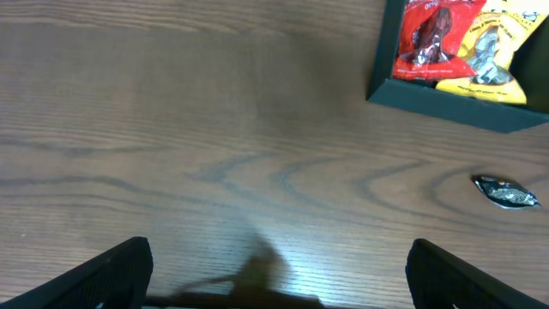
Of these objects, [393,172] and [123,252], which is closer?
[123,252]

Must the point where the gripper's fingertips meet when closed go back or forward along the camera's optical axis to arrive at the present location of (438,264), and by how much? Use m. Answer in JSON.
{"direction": "back", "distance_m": 0.018}

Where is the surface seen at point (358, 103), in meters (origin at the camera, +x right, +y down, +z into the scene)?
(0.118, -0.074, 0.402)

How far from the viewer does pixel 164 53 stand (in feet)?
1.368

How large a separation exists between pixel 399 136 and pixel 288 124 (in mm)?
158

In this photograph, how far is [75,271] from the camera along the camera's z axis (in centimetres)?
6.8

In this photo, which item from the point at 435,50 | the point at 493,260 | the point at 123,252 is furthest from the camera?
the point at 493,260

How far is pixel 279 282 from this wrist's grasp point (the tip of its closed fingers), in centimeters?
30.7

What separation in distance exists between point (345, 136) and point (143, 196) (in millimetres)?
295

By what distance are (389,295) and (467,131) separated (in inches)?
9.95

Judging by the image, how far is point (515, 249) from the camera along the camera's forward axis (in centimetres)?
37.1

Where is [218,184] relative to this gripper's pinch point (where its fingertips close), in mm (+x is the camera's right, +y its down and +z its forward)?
(-80, 8, 293)

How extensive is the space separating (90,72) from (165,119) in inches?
5.52

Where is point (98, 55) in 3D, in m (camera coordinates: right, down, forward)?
(-0.270, -0.151, 0.418)

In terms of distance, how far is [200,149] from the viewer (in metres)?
0.396

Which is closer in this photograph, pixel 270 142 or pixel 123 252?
pixel 123 252

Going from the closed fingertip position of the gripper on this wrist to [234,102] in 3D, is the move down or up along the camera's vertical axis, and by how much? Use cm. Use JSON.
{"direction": "up", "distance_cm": 10.9}

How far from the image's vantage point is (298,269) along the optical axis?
372mm

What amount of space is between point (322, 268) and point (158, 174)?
10.22 inches

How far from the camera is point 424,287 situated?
0.085m

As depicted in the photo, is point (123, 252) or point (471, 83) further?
point (471, 83)

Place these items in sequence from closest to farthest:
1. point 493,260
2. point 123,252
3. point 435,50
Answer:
point 123,252
point 435,50
point 493,260

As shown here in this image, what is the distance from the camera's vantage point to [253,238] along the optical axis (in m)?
0.378

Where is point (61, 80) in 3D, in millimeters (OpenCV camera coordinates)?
(-323, -112, 413)

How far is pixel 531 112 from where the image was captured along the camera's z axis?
12.51 inches

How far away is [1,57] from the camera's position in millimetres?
420

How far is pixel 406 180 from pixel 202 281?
12.22 inches
